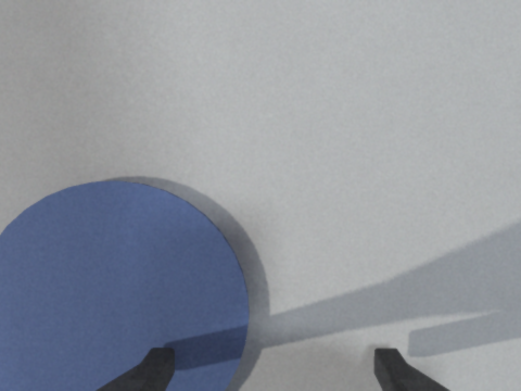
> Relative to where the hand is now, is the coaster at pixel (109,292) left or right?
left
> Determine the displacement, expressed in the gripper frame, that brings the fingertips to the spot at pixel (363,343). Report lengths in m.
right 0.033 / up 0.003 / forward 0.008
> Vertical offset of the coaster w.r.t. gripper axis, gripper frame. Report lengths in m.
up 0.024
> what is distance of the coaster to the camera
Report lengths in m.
0.146
